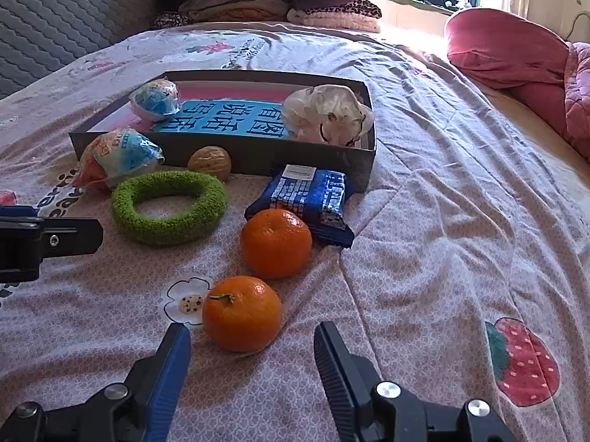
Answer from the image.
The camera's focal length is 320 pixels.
- Give me the width of the orange @ (241, 310), please.
(A) 3.7 cm
(B) 1.3 cm
(C) 2.2 cm
- A
- Of the box and the blue snack packet @ (313, 194), which has the smaller depth?
(A) the blue snack packet
(B) the box
- A
- I want to know how far the blue snack packet @ (313, 194) is from the box @ (256, 152).
(A) 4.0 cm
(B) 7.2 cm
- B
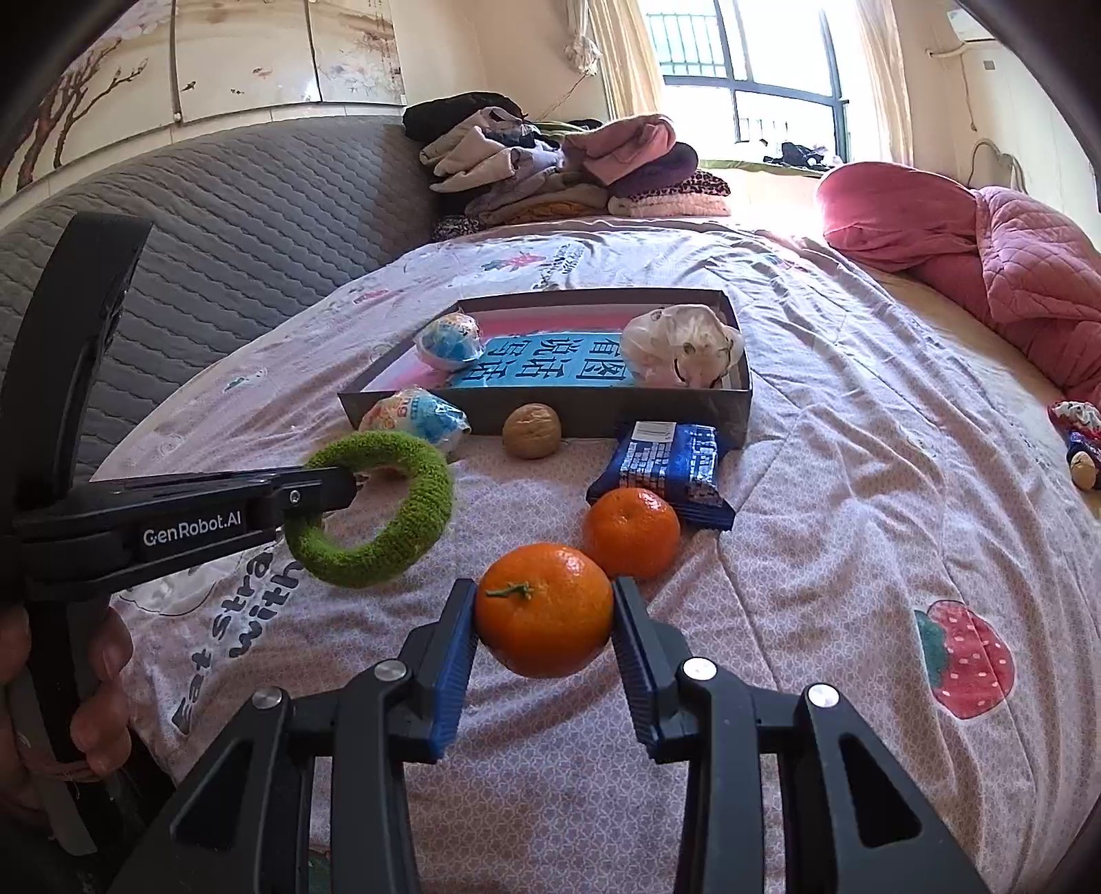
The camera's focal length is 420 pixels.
- Of the box and the orange @ (544, 597), which has the smaller depth?
(A) the orange
(B) the box
- A
- I want to know how far the box @ (586, 411) is from the blue snack packet @ (671, 461).
(A) 7.2 cm
(B) 1.7 cm
(C) 3.5 cm
(D) 14.7 cm
- A
